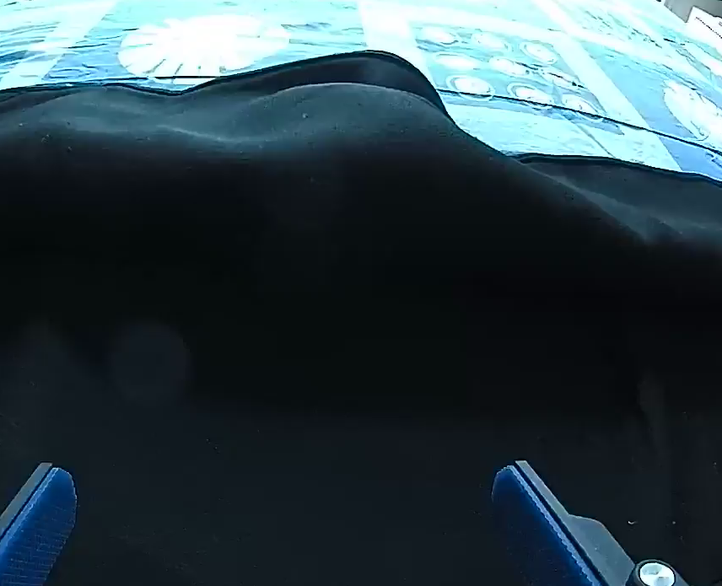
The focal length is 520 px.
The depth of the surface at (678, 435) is 17.5cm.
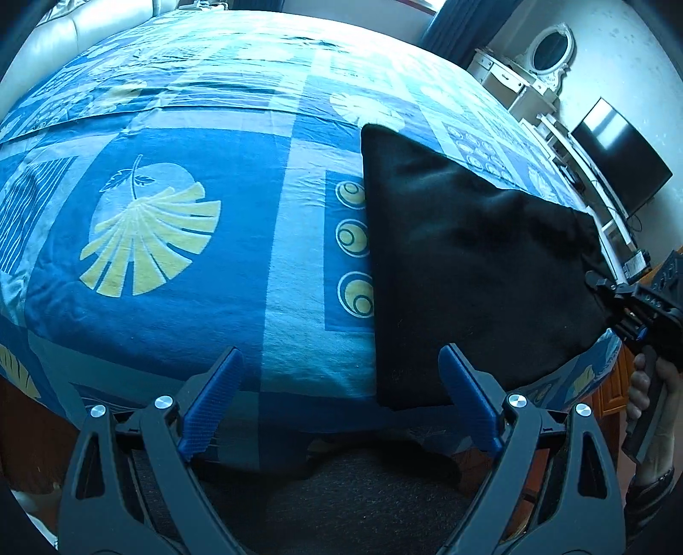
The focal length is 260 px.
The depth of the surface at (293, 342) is 16.0cm.
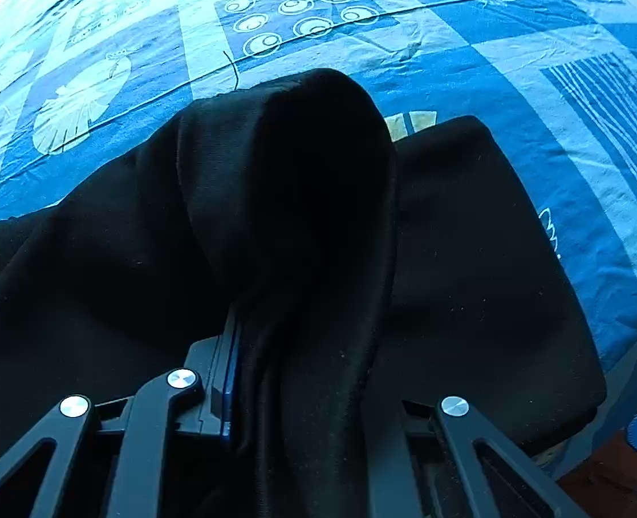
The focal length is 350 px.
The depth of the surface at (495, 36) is 23.1cm.
